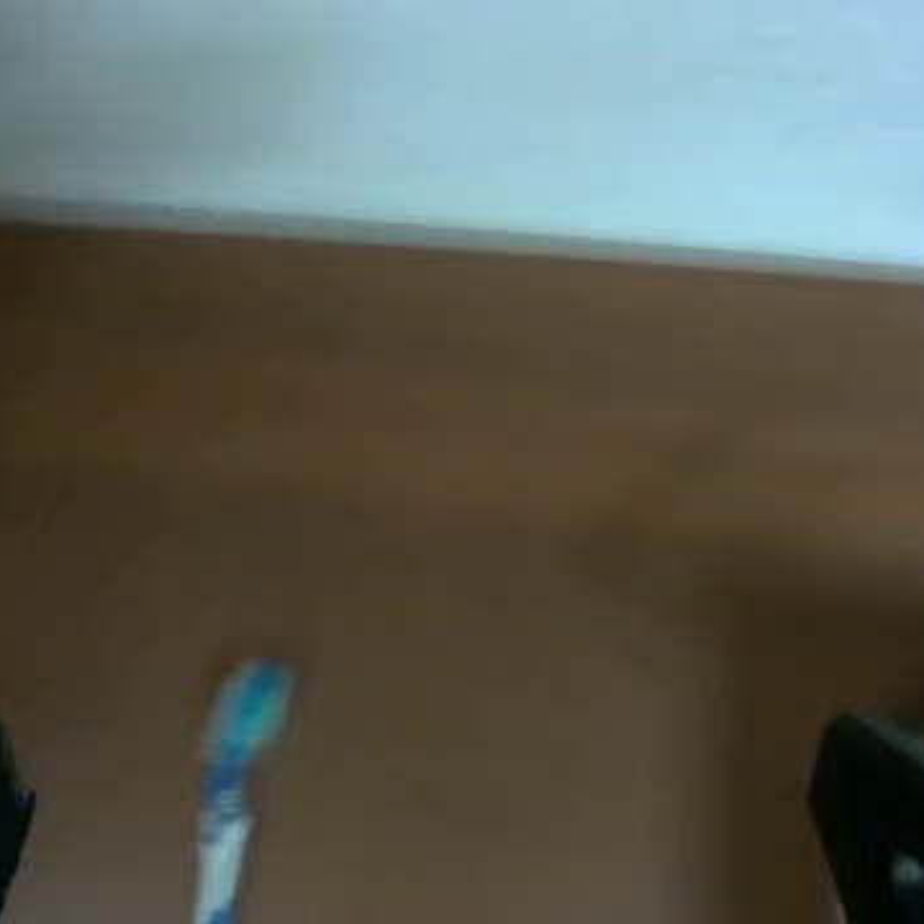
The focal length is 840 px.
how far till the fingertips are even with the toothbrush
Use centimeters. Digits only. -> 23
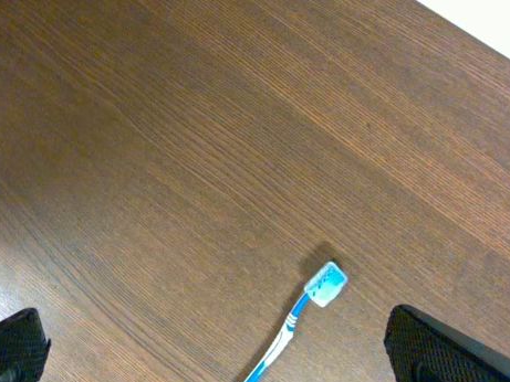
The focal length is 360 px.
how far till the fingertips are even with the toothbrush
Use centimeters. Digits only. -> 18
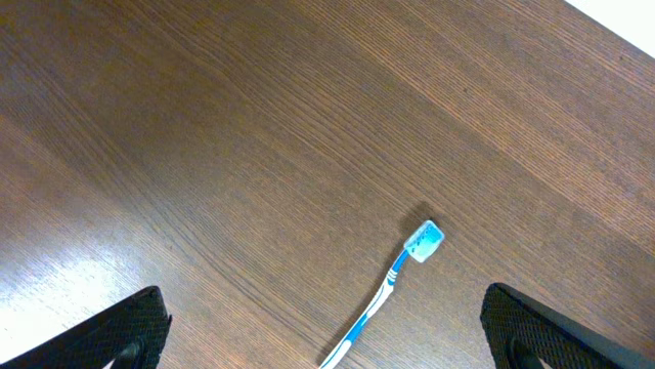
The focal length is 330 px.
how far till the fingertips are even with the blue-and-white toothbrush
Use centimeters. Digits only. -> 19
